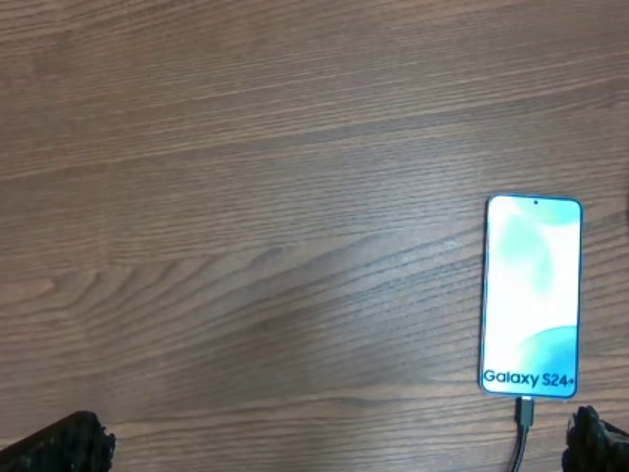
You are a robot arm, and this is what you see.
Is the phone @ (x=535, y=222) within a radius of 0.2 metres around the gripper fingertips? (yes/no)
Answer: no
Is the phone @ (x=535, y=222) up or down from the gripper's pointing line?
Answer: down
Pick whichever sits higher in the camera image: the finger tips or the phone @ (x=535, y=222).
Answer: the phone @ (x=535, y=222)
